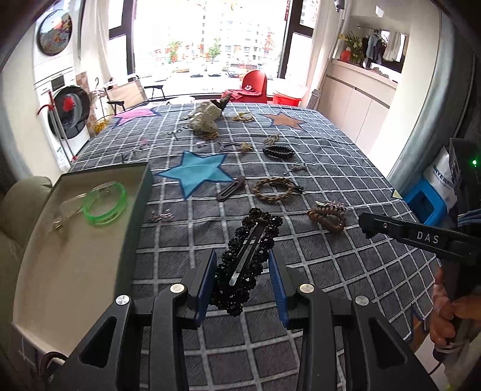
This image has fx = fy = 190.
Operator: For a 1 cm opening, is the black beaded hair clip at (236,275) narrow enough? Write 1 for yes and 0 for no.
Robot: 0
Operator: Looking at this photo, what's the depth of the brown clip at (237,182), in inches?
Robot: ~11.1 in.
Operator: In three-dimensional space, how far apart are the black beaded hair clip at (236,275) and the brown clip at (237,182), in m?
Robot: ~0.189 m.
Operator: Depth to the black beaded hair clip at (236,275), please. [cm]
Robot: ~10.9 cm.
